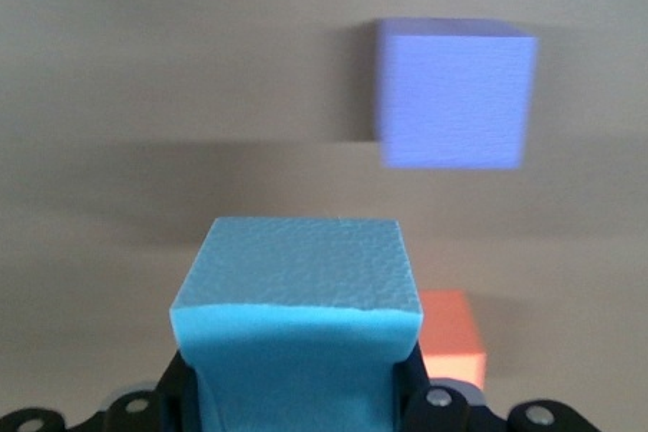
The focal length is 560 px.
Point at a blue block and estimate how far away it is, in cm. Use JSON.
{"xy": [455, 75], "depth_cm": 22.9}
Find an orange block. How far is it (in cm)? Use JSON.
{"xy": [452, 345], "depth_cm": 30.8}
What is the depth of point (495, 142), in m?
0.239
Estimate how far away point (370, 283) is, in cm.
13.6
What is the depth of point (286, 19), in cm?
28.4
